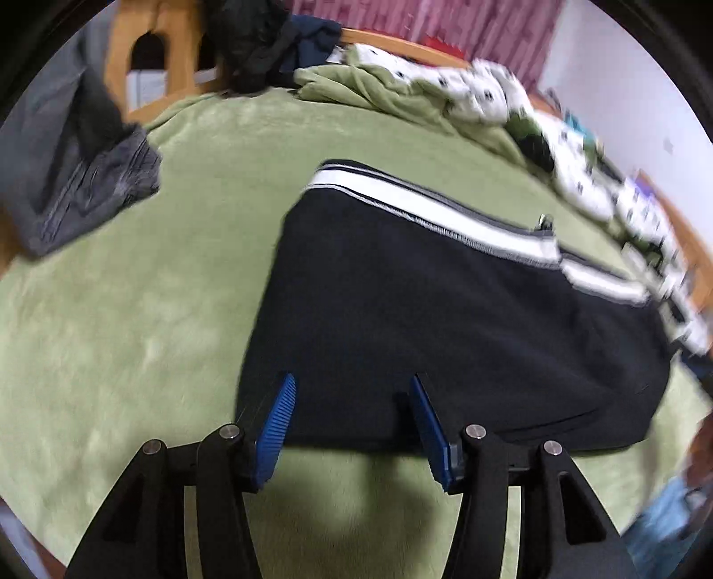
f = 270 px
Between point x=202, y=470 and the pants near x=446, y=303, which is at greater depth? The pants near x=446, y=303.
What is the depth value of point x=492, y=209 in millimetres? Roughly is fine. ~340mm.
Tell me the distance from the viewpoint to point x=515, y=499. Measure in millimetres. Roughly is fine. ~112mm.
